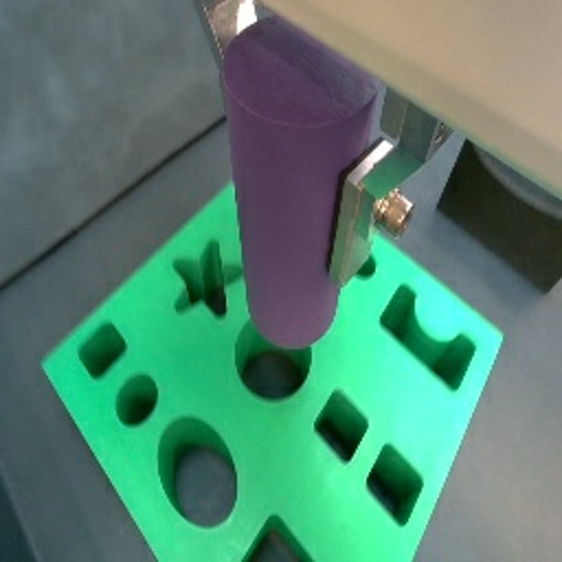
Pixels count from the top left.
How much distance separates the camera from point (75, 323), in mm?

298

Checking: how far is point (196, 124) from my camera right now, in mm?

405

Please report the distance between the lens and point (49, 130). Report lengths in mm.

318

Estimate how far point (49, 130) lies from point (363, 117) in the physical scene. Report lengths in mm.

328

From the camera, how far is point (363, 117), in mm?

103

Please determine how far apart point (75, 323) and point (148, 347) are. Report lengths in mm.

107

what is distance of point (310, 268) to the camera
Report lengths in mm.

134

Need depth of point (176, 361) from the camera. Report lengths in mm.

231

